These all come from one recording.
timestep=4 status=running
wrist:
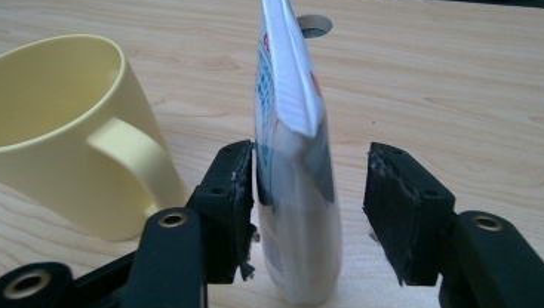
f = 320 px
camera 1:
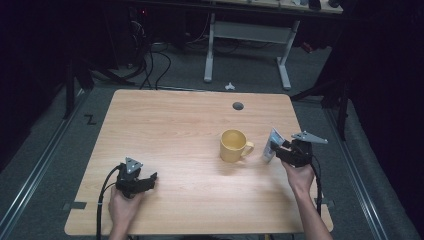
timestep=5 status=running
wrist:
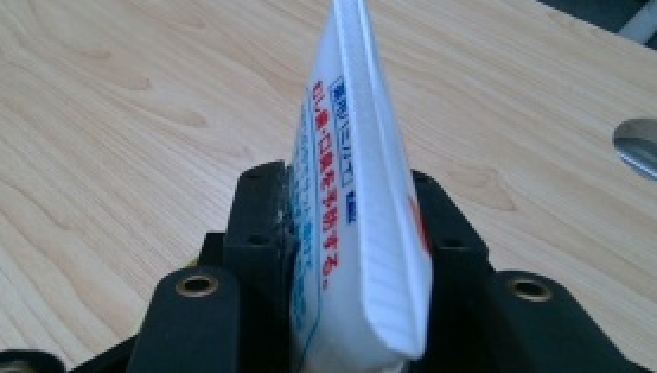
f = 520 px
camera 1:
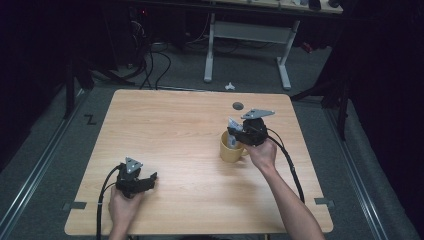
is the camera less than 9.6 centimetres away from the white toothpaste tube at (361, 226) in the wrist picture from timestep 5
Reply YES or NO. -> YES
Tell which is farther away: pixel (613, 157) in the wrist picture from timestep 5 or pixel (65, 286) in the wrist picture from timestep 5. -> pixel (613, 157) in the wrist picture from timestep 5
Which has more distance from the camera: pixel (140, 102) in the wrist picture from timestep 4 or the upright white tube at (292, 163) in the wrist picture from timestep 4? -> pixel (140, 102) in the wrist picture from timestep 4
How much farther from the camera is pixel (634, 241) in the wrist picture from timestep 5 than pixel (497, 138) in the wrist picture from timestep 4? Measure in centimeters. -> 3.5
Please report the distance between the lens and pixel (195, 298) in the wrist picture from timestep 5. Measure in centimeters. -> 7.0
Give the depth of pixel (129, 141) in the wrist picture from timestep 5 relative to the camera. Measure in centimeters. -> 28.4
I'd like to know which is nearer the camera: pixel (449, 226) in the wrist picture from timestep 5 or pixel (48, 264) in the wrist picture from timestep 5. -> pixel (449, 226) in the wrist picture from timestep 5
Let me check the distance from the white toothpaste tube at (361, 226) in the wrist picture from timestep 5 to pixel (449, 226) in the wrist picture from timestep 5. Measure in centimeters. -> 2.4
